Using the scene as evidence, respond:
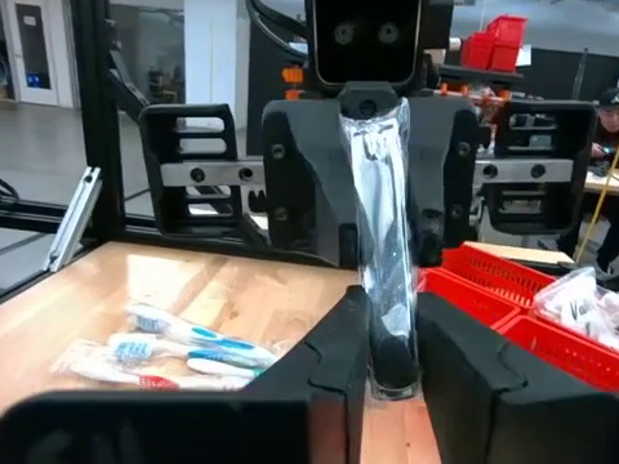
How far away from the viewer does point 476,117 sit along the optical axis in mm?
150

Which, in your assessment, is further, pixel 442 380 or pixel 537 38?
pixel 537 38

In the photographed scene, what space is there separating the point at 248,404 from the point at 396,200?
0.231 ft

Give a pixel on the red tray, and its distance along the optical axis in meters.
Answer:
(539,326), 0.371 meters

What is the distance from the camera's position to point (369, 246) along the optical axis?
0.095 meters

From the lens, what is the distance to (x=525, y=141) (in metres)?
0.172

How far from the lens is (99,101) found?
1.838 feet

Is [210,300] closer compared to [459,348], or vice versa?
[459,348]

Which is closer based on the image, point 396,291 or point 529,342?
point 396,291

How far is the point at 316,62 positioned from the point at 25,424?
0.570ft

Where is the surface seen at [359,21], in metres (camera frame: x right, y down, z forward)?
(0.021, -0.088, 0.172)

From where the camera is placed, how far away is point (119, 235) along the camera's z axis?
2.079 ft

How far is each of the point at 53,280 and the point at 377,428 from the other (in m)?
0.415

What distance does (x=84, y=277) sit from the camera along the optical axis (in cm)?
52.3

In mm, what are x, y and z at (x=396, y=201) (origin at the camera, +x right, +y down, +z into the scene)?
(21, -7, 96)

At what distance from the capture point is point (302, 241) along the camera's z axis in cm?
16.9

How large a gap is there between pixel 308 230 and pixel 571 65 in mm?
4242

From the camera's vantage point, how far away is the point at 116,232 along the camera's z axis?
2.072ft
